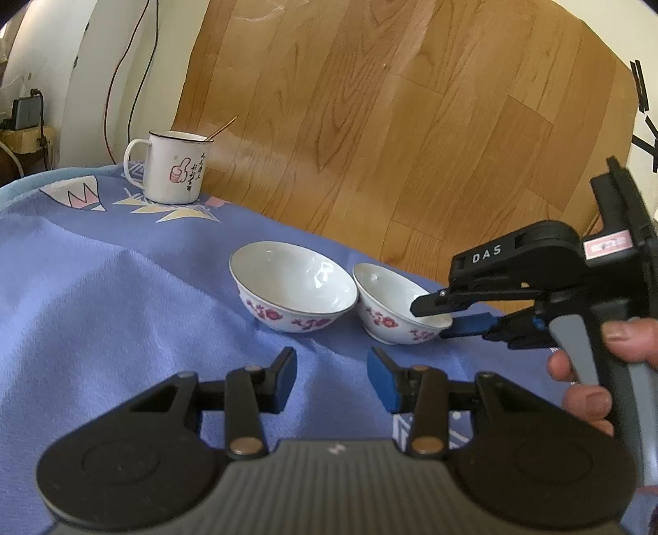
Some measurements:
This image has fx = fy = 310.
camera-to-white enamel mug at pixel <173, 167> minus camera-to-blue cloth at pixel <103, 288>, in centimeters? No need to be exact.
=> 15
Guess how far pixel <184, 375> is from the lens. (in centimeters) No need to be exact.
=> 9
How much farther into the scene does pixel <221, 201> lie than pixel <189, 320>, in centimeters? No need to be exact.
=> 21
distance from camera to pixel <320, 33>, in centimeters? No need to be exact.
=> 34
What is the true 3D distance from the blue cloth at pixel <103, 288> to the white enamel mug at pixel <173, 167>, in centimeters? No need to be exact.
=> 21
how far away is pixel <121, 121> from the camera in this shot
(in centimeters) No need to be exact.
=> 41
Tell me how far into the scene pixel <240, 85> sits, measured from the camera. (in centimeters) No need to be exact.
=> 39
